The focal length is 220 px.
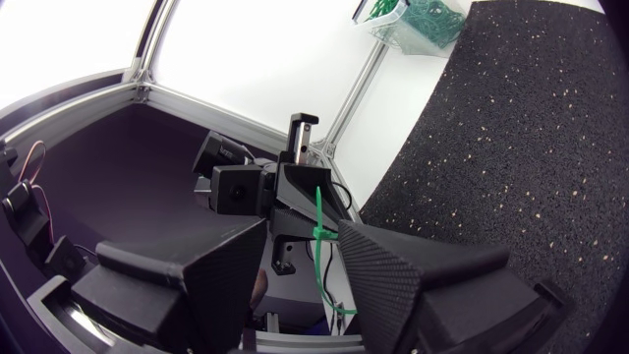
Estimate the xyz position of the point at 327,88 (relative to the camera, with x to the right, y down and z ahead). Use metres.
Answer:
(0.079, -0.277, 0.759)

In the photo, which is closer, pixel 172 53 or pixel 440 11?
pixel 440 11

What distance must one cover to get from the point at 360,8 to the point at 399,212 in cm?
56.0

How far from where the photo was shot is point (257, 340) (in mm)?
184

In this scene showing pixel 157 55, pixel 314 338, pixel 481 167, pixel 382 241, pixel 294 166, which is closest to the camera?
pixel 382 241

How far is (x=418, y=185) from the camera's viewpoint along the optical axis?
36.3 centimetres

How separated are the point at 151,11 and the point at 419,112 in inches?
34.35

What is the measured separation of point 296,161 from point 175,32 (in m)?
0.75

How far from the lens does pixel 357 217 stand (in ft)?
1.61

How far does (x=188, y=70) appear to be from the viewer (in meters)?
0.66

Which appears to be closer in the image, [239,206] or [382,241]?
[382,241]

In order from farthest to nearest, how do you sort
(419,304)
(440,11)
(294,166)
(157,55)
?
(157,55)
(440,11)
(294,166)
(419,304)

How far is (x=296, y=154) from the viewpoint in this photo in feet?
0.68

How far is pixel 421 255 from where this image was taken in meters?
0.06

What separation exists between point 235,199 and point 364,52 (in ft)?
2.38

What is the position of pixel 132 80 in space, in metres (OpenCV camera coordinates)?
(-0.597, -0.296, 0.557)

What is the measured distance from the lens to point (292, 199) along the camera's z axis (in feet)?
0.57

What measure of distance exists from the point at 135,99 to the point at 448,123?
904 millimetres

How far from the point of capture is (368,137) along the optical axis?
0.62 metres

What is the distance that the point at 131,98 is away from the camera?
0.57m

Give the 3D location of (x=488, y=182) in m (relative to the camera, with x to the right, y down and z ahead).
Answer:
(0.250, 0.022, 0.228)

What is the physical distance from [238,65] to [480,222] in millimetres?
773

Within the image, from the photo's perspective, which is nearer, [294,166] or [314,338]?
[294,166]
